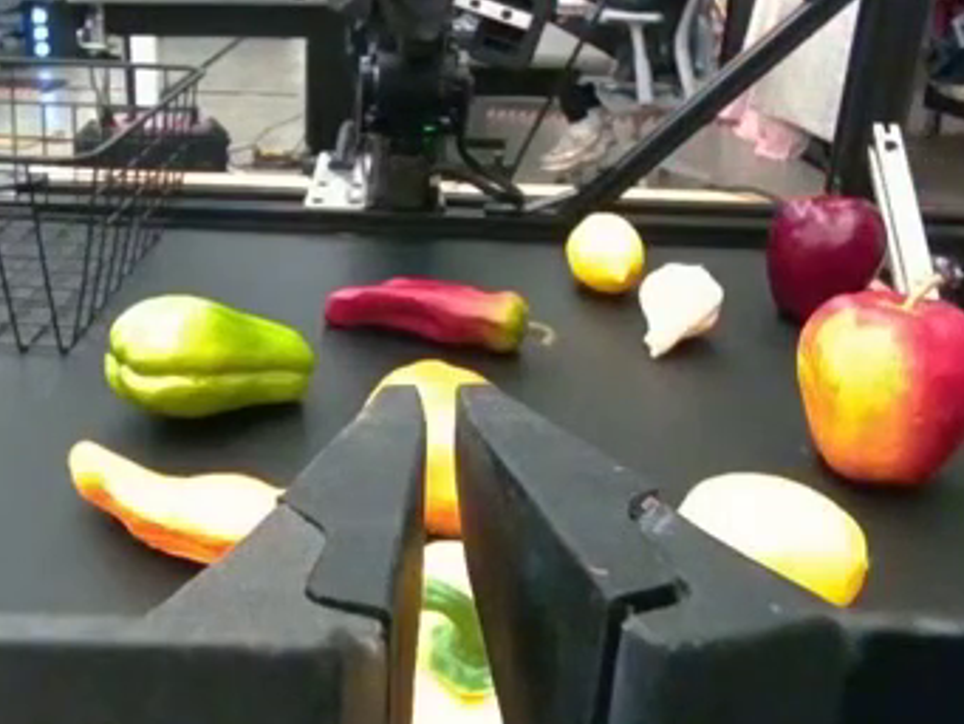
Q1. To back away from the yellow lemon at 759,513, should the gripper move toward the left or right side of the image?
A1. Left

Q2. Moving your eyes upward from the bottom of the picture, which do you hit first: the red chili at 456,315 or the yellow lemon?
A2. The yellow lemon

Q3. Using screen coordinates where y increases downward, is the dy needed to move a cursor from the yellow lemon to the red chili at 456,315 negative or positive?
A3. Negative

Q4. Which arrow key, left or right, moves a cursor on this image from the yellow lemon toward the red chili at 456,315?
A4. Left

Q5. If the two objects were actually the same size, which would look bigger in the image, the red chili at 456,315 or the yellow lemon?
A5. The yellow lemon

